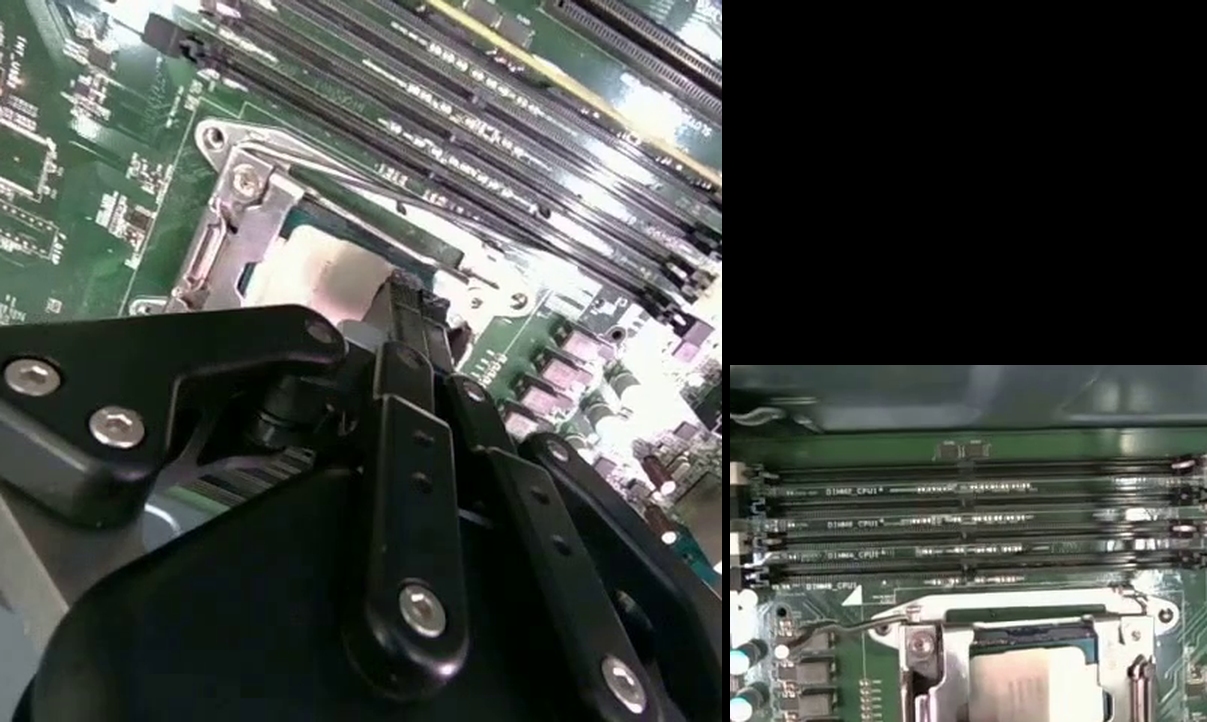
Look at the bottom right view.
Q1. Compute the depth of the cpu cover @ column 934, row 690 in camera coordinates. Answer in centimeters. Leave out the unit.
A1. 16.2

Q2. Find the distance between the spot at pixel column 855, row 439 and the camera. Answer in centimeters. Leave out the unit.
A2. 17.0

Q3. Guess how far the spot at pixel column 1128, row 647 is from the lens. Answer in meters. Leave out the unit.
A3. 0.173

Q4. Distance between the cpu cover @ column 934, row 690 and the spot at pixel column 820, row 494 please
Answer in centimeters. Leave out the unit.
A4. 7.1

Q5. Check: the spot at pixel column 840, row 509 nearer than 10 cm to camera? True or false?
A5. False.

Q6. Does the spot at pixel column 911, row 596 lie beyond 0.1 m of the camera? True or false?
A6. True.

